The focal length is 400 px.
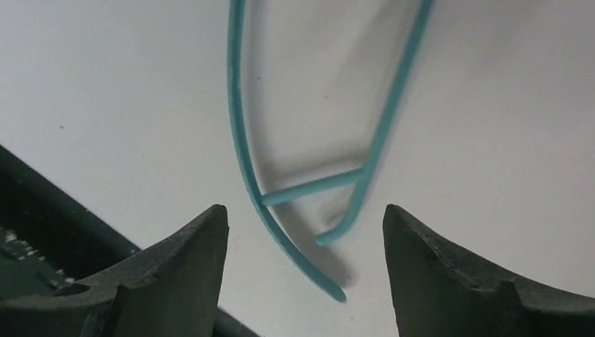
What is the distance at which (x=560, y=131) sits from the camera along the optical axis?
0.667 ft

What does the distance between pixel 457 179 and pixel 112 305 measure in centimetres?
19.1

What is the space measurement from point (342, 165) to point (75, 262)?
0.171 m

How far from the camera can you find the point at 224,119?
22.2cm

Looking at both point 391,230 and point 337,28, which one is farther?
point 337,28

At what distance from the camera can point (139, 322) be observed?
2.79 inches

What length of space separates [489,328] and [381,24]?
6.92 inches

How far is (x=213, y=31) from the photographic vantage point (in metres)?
0.215

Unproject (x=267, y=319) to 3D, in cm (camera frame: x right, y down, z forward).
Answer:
(-1.8, 9.0, 23.6)

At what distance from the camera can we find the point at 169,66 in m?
0.221

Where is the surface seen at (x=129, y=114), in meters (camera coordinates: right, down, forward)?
(-0.095, -0.030, 0.227)

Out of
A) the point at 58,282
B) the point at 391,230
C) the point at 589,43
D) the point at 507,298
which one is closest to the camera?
the point at 507,298

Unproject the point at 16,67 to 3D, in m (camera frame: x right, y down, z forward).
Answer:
(-0.161, -0.058, 0.230)

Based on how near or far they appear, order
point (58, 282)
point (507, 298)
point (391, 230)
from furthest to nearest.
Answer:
point (58, 282), point (391, 230), point (507, 298)

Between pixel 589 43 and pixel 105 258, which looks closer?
pixel 589 43

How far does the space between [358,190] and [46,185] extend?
185mm

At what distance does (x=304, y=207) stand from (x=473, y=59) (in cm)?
12.0

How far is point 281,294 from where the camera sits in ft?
0.764

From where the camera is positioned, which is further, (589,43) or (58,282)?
(58,282)

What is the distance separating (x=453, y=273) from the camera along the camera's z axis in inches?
3.25

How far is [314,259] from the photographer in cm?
22.8

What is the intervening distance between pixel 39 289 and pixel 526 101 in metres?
0.300

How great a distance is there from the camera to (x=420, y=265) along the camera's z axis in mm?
100
